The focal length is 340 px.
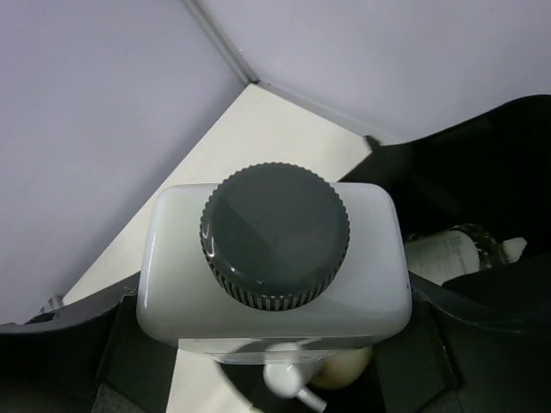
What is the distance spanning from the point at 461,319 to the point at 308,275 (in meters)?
0.033

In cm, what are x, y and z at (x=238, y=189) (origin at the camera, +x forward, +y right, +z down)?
(7.9, -1.0, -0.5)

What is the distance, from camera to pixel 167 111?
78.9 centimetres

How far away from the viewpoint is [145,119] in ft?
2.515

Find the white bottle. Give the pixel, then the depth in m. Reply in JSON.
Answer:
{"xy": [275, 293], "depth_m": 0.070}

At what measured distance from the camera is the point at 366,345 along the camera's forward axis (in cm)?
10.1

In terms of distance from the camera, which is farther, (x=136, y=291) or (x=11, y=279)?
(x=11, y=279)

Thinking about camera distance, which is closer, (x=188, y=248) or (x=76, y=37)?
(x=188, y=248)

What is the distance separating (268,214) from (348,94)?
0.554 m

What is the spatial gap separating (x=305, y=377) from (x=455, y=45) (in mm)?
339

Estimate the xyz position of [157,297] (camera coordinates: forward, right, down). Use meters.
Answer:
(0.084, -0.030, 0.022)

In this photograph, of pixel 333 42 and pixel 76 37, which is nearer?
pixel 333 42

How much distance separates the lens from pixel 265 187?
7.9 cm

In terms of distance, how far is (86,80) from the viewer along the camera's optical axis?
0.650 meters

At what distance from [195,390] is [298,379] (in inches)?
15.99

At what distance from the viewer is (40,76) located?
600 mm

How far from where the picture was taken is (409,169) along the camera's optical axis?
260 mm

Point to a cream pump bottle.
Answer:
(331, 371)

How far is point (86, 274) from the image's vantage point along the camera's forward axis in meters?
0.808
